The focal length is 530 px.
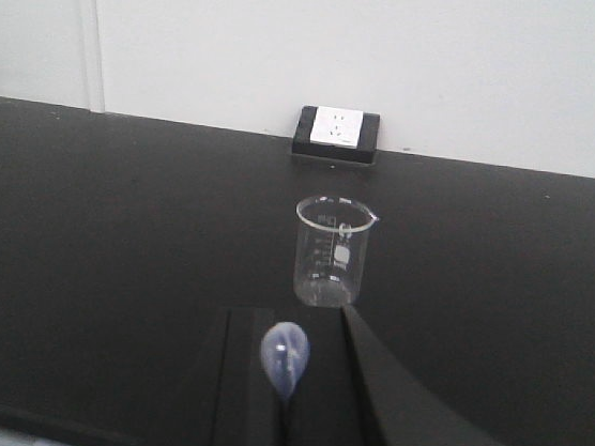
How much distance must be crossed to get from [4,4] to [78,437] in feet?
3.23

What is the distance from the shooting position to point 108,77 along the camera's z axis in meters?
1.07

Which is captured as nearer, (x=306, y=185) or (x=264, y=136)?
(x=306, y=185)

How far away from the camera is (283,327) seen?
0.11 m

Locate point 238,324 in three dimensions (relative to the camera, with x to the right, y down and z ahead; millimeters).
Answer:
(-13, 22, 113)

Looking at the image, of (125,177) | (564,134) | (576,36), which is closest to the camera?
(125,177)

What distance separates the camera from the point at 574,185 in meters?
0.92

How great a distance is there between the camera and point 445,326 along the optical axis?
52.7cm

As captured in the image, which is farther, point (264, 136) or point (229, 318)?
point (264, 136)

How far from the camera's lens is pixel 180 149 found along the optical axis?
938mm

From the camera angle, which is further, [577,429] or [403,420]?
[577,429]

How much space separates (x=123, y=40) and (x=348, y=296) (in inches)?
30.13

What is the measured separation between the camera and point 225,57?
999 millimetres

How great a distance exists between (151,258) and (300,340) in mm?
518

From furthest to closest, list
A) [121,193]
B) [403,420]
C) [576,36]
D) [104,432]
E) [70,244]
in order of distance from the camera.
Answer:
[576,36], [121,193], [70,244], [104,432], [403,420]

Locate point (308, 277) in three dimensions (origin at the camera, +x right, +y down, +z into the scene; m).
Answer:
(0.011, 0.054, 0.524)

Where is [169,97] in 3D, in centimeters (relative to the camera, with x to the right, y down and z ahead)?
(-26.0, -25.5, 106.0)

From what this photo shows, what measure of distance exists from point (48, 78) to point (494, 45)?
0.88 m

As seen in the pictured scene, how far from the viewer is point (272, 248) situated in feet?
2.09

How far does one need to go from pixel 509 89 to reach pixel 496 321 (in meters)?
0.53

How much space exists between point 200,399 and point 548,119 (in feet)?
3.21

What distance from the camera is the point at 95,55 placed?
3.437 ft

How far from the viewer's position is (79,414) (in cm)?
39.6
